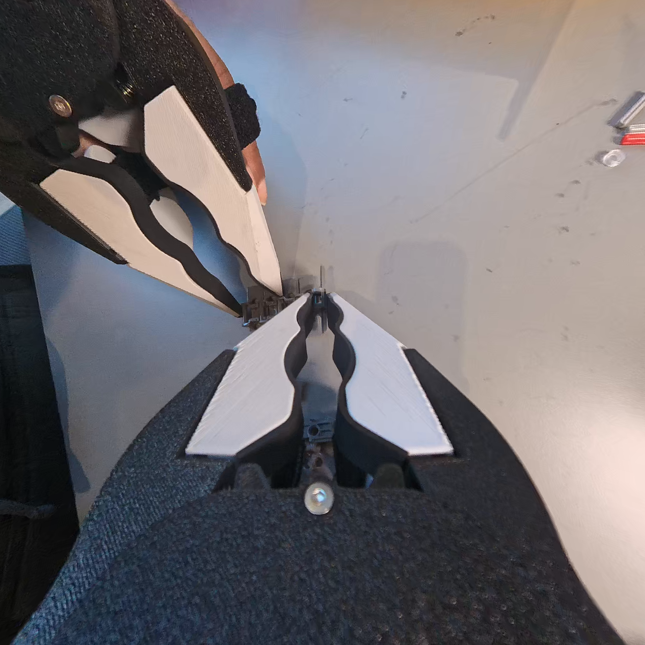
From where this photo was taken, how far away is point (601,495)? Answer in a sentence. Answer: Seen from the camera, point (601,495) lies at a depth of 127 millimeters.
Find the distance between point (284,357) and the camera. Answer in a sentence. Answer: The picture puts point (284,357) at a depth of 91 millimeters.
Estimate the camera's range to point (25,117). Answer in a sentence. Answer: The picture puts point (25,117) at a depth of 91 millimeters.
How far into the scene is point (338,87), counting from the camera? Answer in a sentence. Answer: The estimated depth of point (338,87) from the camera is 188 millimeters.
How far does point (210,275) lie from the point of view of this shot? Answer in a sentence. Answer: From the viewpoint of this photo, point (210,275) is 156 millimeters away.
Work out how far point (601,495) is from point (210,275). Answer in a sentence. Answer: The distance of point (601,495) from point (210,275) is about 225 millimeters.
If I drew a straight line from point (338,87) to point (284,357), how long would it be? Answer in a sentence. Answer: The segment joining point (338,87) and point (284,357) has a length of 202 millimeters.
